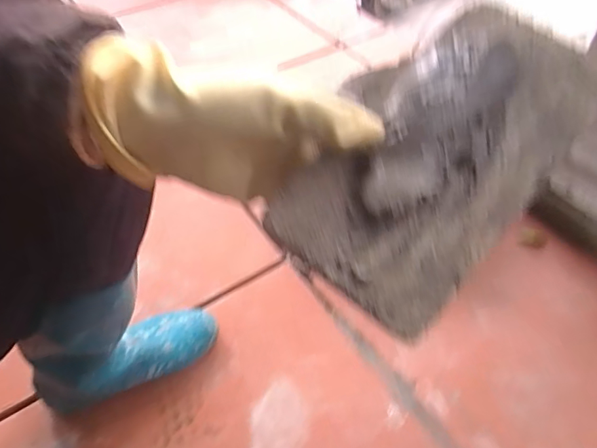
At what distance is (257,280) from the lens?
745mm

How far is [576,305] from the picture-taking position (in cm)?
70.4

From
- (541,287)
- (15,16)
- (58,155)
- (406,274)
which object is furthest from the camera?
(541,287)

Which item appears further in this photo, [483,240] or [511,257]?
[511,257]

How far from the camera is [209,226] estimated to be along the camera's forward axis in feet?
2.736

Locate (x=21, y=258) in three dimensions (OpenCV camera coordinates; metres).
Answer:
(-0.216, 0.027, 0.362)

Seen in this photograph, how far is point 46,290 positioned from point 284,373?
0.346 m

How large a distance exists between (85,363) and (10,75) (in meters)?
0.361

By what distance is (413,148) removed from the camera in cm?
23.5

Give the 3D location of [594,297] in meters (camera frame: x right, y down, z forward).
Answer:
(0.452, 0.112, 0.713)

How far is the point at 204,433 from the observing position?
1.940ft

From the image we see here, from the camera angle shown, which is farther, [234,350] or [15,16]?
[234,350]

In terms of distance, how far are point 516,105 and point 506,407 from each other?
0.477m

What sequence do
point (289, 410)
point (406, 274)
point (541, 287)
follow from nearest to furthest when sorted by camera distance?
1. point (406, 274)
2. point (289, 410)
3. point (541, 287)

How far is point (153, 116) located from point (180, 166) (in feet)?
0.102

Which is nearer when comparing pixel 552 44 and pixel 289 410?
pixel 552 44

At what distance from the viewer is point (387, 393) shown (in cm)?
61.9

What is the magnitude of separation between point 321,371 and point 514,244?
0.388 metres

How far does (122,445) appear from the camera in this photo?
1.916 feet

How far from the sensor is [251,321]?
27.10 inches

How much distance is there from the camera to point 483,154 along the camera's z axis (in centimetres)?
24.3

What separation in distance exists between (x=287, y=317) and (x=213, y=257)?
17.7 centimetres

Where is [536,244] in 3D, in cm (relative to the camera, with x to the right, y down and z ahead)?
(39.5, 3.4, 77.4)
